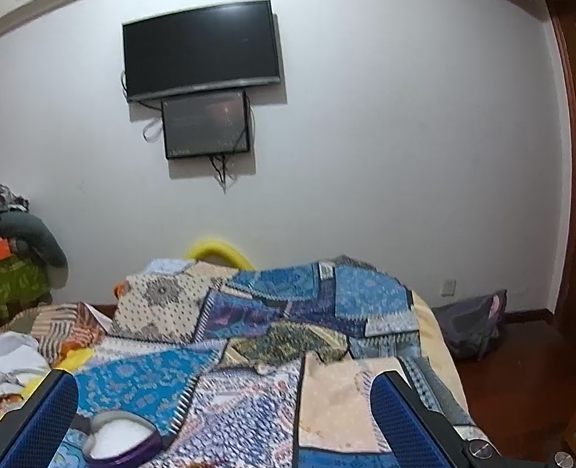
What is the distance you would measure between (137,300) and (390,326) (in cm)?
61.1

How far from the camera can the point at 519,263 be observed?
1741 millimetres

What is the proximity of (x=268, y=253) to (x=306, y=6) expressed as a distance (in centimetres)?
126.9

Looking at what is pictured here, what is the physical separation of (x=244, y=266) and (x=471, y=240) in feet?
4.016

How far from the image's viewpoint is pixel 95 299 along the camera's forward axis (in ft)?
5.711

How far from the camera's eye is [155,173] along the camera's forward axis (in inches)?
63.72

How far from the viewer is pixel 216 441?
323mm

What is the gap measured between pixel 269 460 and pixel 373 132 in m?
1.542

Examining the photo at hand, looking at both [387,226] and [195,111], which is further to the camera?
[387,226]

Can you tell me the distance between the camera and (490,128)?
5.213 feet

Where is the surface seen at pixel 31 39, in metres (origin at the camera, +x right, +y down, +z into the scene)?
(-1.412, -1.243, 1.420)

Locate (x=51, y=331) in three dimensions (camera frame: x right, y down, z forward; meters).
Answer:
(-0.851, 0.340, 1.016)

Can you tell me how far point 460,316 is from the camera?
1552 millimetres

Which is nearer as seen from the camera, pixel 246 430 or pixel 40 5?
pixel 246 430

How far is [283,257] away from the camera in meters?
1.720

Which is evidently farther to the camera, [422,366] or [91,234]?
[91,234]

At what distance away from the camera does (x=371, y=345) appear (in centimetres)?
70.8

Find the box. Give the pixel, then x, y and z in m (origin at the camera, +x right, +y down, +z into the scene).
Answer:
[118,440], at (-0.198, 0.249, 0.332)
